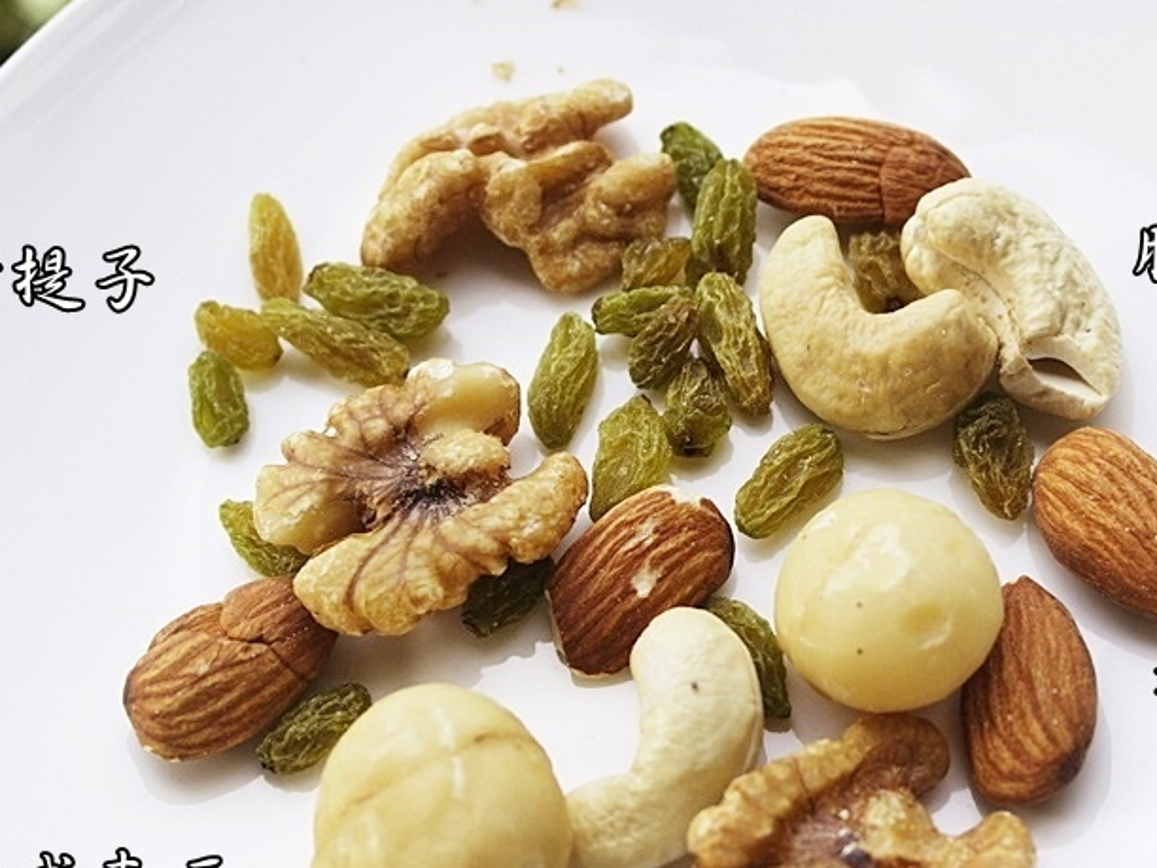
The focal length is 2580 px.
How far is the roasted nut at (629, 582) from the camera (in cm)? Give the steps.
Edge pixels: (557, 651), (721, 513)
Physical size ~ 2.1 cm
Size in pixels = sqrt((721 - 557)**2 + (651 - 513)**2) = 214 px
Depth = focal length * physical size / size in pixels = 2580 * 2.1 / 214 = 25.3 cm
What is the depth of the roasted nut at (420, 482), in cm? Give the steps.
Edge pixels: (303, 606), (572, 456)
Physical size ~ 2.9 cm
Size in pixels = sqrt((572 - 303)**2 + (606 - 456)**2) = 308 px
Depth = focal length * physical size / size in pixels = 2580 * 2.9 / 308 = 24.3 cm
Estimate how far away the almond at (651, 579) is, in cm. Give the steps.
Edge pixels: (557, 651), (721, 513)
Physical size ~ 2.1 cm
Size in pixels = sqrt((721 - 557)**2 + (651 - 513)**2) = 214 px
Depth = focal length * physical size / size in pixels = 2580 * 2.1 / 214 = 25.3 cm
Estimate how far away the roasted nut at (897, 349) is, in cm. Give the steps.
Edge pixels: (762, 262), (985, 387)
Physical size ~ 2.3 cm
Size in pixels = sqrt((985 - 762)**2 + (387 - 262)**2) = 256 px
Depth = focal length * physical size / size in pixels = 2580 * 2.3 / 256 = 23.2 cm
